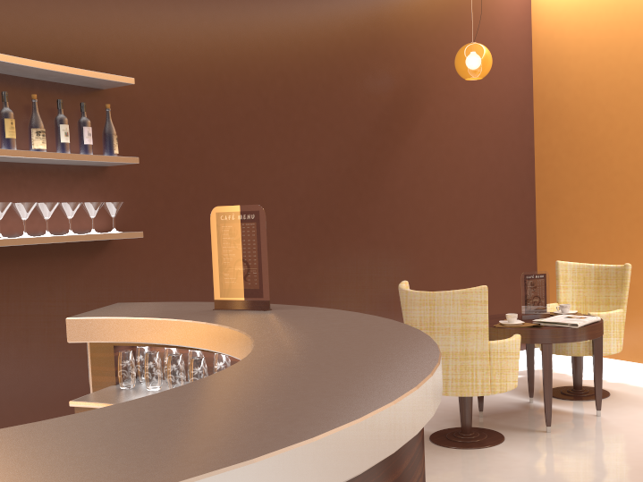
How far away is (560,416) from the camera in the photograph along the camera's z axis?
543cm

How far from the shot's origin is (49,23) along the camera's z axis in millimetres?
4388

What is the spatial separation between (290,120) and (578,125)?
2.81 meters

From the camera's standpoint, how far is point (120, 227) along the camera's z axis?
477 cm

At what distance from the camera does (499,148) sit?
7286 millimetres

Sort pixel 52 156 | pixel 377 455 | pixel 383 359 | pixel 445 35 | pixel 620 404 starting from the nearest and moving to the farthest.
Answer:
1. pixel 377 455
2. pixel 383 359
3. pixel 52 156
4. pixel 620 404
5. pixel 445 35

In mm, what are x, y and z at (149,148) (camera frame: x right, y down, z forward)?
(-1060, -567, 4970)

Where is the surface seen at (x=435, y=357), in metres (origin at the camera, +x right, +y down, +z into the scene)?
(0.28, 0.29, 1.95)

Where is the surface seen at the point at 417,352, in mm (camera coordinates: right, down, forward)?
(246, 288, 2026)

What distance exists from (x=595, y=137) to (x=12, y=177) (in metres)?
4.90

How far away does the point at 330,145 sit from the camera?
6151 mm

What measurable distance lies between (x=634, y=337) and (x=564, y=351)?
3.95ft

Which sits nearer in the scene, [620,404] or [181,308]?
[181,308]

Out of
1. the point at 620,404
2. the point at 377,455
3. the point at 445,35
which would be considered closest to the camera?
the point at 377,455

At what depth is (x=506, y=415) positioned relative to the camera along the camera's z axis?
553 centimetres

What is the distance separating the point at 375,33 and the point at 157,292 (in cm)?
286

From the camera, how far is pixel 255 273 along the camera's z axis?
10.2ft

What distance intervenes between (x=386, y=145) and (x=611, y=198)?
204 cm

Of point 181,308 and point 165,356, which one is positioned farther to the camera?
point 181,308

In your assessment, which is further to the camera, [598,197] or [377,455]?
[598,197]

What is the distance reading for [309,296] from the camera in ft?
19.7

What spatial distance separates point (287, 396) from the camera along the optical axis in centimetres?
160

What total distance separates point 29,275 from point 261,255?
1724 millimetres
